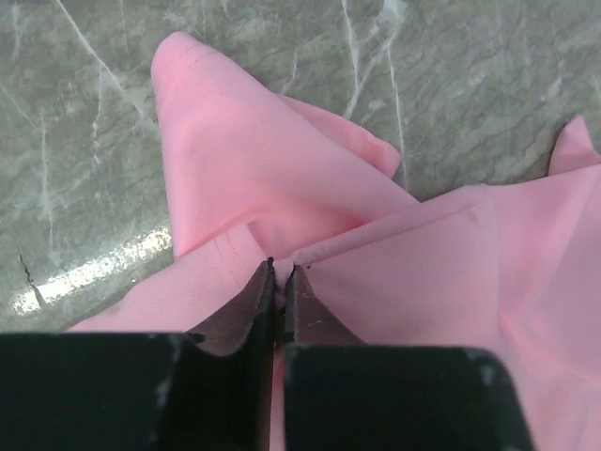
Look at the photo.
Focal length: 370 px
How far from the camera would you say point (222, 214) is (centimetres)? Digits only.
17.0
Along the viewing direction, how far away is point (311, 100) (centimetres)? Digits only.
19.3
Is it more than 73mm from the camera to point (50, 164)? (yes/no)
yes
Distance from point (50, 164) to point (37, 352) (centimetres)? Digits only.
18.2
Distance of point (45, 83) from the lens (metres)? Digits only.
0.179
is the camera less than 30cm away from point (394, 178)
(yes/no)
yes
